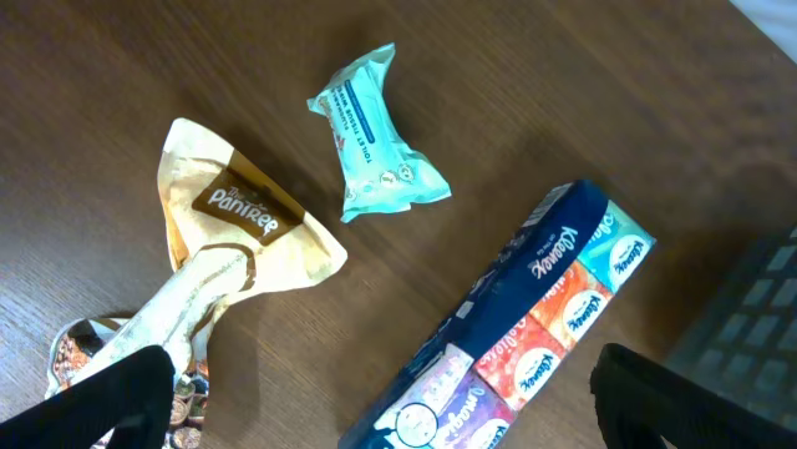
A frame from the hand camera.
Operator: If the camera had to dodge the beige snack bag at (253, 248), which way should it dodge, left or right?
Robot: right
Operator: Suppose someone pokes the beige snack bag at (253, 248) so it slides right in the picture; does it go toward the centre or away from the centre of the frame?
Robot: toward the centre
